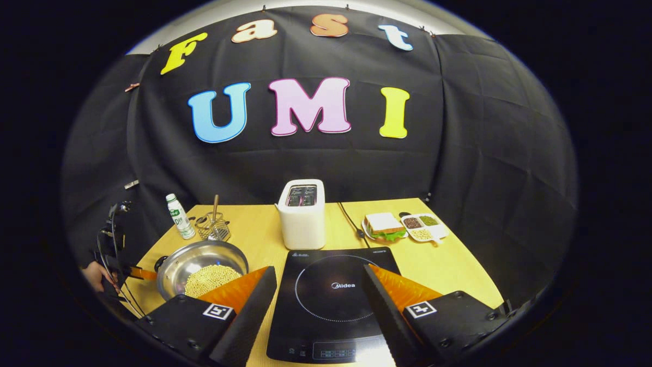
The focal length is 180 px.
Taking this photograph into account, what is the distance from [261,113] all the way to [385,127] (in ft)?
1.953

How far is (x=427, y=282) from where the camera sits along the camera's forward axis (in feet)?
1.059

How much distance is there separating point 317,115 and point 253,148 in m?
0.343

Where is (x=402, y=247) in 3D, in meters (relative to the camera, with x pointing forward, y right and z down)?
(0.472, 0.240, 0.220)

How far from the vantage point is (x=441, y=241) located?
17.29 inches

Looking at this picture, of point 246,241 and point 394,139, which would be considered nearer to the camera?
point 246,241

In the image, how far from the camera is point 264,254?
18.28 inches

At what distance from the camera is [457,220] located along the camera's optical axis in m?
0.808

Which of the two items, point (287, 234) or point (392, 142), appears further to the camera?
point (392, 142)

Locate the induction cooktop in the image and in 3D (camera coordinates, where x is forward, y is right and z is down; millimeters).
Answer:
(334, 302), at (270, 20, 265)

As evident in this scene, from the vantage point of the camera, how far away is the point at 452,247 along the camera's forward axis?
42.6 cm

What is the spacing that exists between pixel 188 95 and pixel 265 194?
2.470 ft

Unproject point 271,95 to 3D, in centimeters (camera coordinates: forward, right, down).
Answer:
(67.3, -23.9, -45.6)

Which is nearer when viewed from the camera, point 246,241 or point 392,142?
point 246,241

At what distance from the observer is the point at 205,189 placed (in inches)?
30.63

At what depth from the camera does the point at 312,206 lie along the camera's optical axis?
45.8 cm

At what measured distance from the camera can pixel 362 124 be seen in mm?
783

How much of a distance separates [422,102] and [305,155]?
28.81 inches
